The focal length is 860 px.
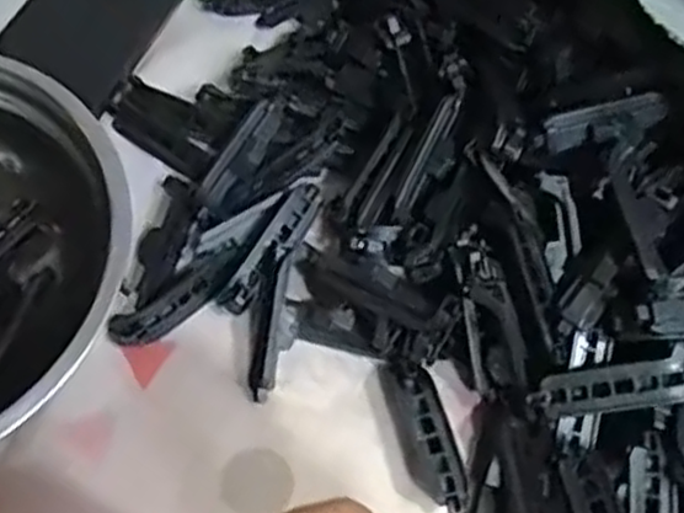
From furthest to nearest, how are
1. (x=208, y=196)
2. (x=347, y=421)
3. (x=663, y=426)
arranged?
(x=208, y=196)
(x=347, y=421)
(x=663, y=426)

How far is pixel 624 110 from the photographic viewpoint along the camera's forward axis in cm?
39.6

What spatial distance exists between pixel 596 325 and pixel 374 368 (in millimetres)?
104

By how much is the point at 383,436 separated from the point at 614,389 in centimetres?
10.4

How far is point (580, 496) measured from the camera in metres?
0.35

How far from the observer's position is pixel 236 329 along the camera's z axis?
411 mm

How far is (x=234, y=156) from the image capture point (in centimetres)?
43.9

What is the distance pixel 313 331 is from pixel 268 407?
42 millimetres

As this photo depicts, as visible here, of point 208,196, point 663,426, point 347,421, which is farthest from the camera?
point 208,196

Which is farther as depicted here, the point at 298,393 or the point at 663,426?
the point at 298,393

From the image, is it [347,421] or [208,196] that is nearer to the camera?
[347,421]

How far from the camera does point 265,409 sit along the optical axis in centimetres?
39.4

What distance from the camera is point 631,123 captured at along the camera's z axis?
399mm

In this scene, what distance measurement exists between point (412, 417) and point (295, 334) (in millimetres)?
66

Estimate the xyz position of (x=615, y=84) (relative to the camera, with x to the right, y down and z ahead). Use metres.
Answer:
(0.129, -0.081, 0.408)

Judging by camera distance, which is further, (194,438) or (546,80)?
(546,80)

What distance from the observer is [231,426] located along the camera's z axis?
0.39 meters

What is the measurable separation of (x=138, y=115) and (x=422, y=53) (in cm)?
15.5

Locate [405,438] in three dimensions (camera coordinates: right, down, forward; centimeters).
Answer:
(2.9, 8.3, 38.9)

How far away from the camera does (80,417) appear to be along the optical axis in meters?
0.38

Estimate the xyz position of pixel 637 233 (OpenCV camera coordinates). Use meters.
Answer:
(0.125, -0.010, 0.363)

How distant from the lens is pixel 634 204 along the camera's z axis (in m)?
0.37
